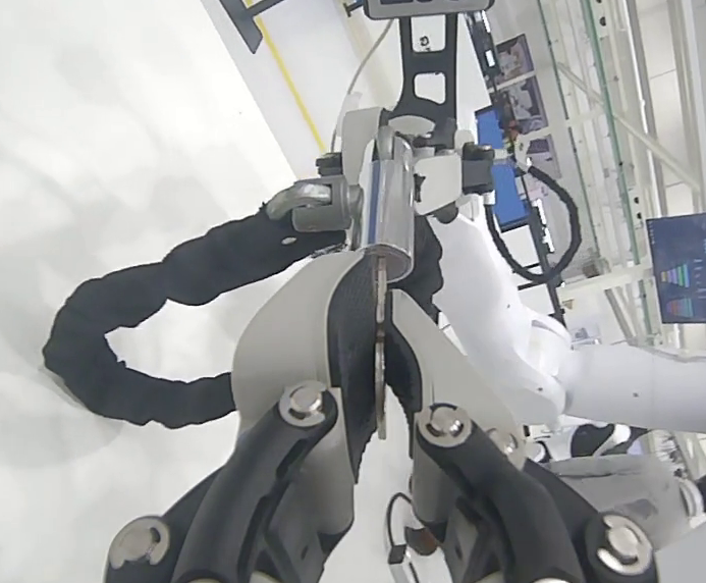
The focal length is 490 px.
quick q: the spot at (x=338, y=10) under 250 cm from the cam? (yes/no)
no

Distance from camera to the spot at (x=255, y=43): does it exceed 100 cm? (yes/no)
yes

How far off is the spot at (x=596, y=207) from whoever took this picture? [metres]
5.345 m

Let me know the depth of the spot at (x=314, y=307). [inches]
4.4 in

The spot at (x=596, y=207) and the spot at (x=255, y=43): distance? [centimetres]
428.3 cm

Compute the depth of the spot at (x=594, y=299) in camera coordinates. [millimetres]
5241 mm

